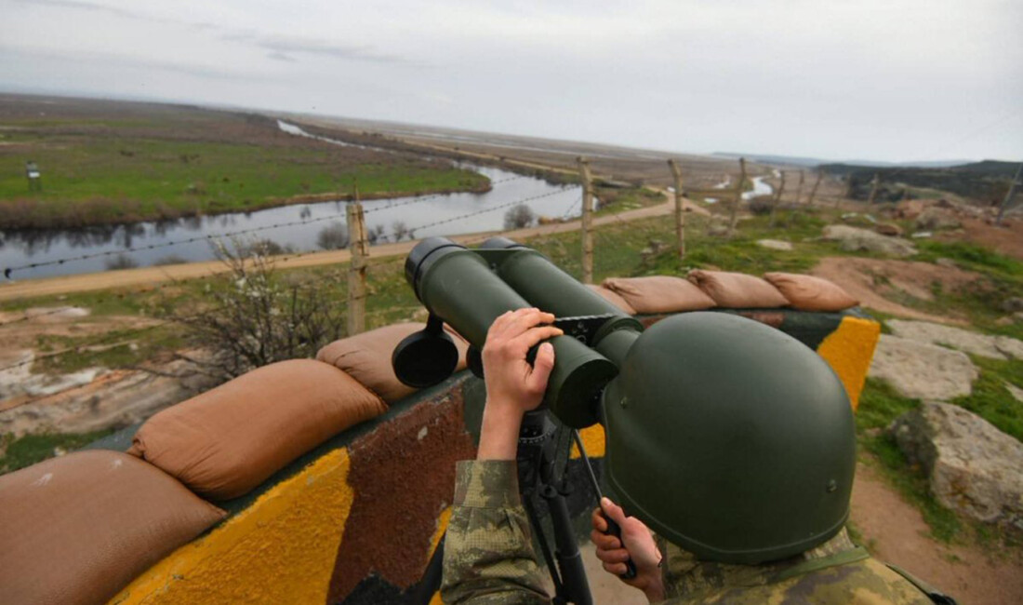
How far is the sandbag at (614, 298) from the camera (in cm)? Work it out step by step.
Opposite edges: (591, 284), (635, 314)
Actual size ≈ 30.7 cm
Size in the image = √((635 − 591)² + (314 − 284)²) = 53 px
Focal length ≈ 550 px
Depth = focal length × actual size ÷ size in the image = 550 × 30.7 ÷ 53 = 318.6 cm
